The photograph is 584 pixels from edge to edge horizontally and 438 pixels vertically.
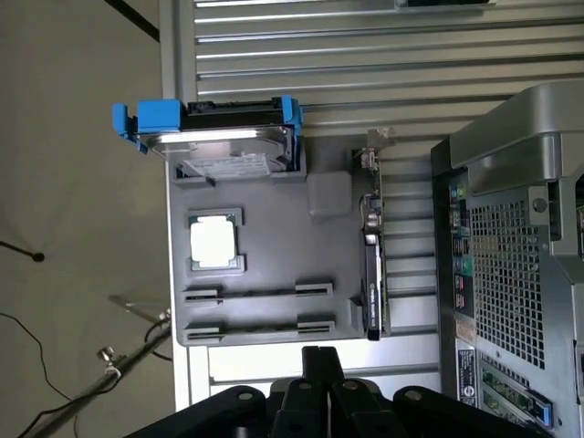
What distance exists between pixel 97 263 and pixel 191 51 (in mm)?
1059

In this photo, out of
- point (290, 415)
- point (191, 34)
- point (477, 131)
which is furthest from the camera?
point (191, 34)

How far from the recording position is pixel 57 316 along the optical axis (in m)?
1.217

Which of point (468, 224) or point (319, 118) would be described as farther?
point (319, 118)

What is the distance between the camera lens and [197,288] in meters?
0.354

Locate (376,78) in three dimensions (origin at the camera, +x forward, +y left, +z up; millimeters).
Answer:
(384, -91, 155)

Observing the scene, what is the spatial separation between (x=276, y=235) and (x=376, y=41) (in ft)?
0.774

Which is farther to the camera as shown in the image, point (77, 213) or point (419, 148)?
point (77, 213)

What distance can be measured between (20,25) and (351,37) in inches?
57.94

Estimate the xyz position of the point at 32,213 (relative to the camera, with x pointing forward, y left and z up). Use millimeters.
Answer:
(1240, 904, 32)

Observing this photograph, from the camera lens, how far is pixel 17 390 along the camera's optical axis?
1.210 meters

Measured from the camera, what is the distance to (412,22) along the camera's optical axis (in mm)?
386

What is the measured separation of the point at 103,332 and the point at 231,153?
119.7 cm

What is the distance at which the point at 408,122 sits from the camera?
0.381 meters

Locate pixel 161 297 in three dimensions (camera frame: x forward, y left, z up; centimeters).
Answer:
(121.3, 44.1, -25.0)

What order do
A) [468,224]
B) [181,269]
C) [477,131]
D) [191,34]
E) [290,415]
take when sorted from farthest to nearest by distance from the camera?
[191,34] → [181,269] → [468,224] → [477,131] → [290,415]

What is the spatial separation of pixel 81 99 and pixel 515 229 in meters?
1.424

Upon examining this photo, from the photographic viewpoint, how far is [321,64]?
1.263 feet

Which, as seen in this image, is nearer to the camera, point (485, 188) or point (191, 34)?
point (485, 188)

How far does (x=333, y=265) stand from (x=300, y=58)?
224 millimetres

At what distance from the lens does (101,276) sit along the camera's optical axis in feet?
4.008

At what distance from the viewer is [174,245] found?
14.40 inches

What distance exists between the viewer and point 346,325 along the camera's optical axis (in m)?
0.361
